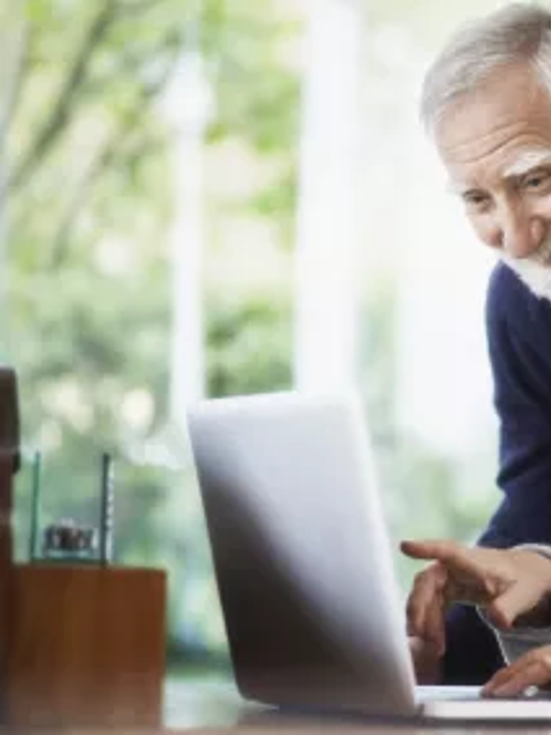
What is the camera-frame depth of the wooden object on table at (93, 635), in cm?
309.0
